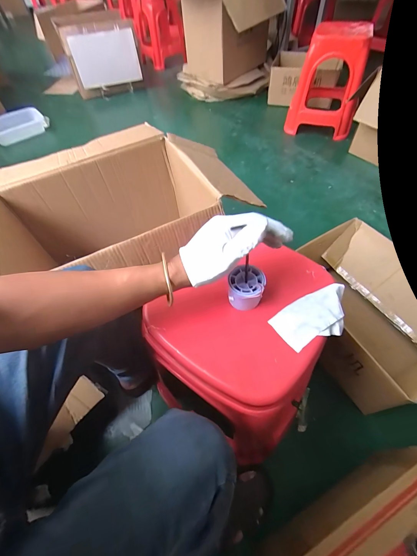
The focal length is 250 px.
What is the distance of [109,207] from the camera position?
84.3 centimetres

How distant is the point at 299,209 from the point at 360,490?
0.99 metres

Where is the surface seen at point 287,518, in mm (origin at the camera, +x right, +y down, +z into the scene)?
(179, 544, 576)

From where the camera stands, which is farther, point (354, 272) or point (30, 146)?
point (30, 146)

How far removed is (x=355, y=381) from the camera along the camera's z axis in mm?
631

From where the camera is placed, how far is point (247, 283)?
0.38 meters

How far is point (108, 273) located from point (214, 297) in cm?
16.7

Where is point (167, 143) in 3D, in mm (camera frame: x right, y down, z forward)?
(-120, -392, 741)

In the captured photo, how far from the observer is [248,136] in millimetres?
1495

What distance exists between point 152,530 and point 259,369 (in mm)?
201

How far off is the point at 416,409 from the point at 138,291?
80.0 cm

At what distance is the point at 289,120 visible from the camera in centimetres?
149.3

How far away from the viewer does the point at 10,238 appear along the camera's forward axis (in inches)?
30.81

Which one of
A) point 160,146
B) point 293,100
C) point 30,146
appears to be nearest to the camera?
point 160,146

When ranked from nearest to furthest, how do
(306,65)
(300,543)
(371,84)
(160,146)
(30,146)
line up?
(300,543) → (160,146) → (371,84) → (306,65) → (30,146)

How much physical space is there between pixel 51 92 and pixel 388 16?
2611 millimetres

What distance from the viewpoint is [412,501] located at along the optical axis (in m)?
0.43

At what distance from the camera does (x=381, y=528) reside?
0.41m

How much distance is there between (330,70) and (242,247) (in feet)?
5.71

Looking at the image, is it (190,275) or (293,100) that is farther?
(293,100)

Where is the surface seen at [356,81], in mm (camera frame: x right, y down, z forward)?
(738, -981, 1272)

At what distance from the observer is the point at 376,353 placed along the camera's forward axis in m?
0.75
